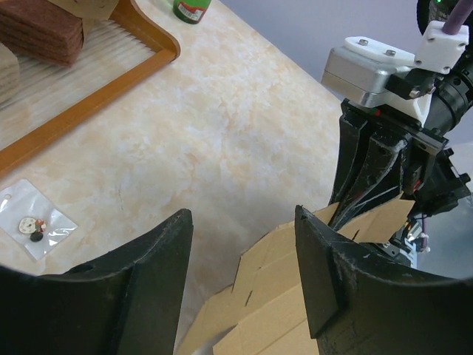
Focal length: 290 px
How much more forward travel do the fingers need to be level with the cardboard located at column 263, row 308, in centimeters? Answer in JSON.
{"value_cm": 1.8}
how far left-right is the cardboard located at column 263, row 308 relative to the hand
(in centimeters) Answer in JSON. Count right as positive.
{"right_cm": 2.6}
